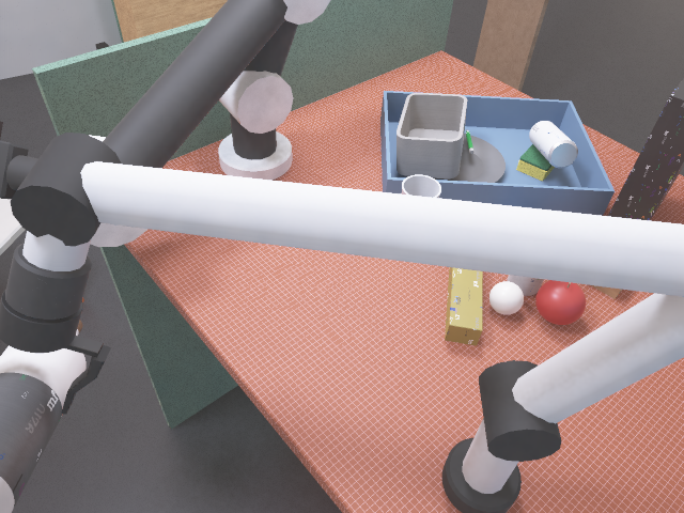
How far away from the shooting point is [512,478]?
0.662 metres

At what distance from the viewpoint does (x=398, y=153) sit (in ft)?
3.461

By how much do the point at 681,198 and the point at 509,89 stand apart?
0.471m

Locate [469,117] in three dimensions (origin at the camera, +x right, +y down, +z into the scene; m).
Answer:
(0.277, -0.303, 1.218)

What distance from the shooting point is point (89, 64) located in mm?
895

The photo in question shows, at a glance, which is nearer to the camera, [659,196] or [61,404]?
[61,404]

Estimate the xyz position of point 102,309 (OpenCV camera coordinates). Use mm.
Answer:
(-849, 187, 1984)

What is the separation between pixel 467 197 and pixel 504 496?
1.716 ft

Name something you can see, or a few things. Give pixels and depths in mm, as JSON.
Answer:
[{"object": "bottle", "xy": [30, 410], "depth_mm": 545}, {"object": "box", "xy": [464, 306], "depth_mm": 835}, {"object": "ball", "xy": [506, 298], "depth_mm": 842}, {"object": "bin", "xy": [433, 124], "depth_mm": 1175}]

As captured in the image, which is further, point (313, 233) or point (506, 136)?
point (506, 136)

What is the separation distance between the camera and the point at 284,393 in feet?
2.510

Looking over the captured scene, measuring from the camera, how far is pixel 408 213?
42.0cm

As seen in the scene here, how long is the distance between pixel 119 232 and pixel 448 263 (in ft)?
1.695

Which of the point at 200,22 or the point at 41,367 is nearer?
the point at 41,367

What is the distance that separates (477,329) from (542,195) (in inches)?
12.85

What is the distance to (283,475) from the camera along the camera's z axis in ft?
5.272

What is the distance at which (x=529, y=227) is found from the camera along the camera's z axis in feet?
1.329

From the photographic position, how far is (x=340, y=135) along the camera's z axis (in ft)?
3.922
